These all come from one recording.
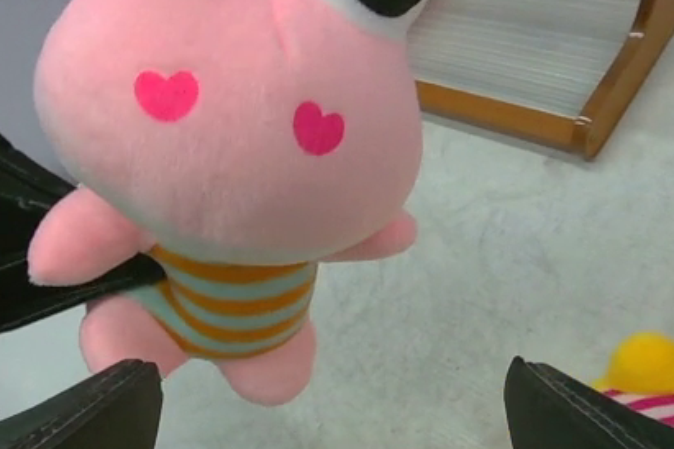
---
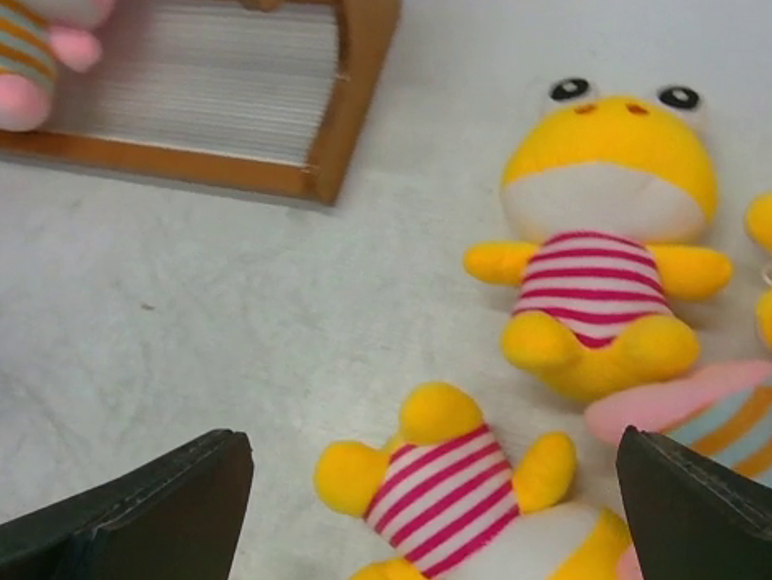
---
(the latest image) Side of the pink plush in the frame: right.
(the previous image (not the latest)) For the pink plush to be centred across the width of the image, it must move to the right.
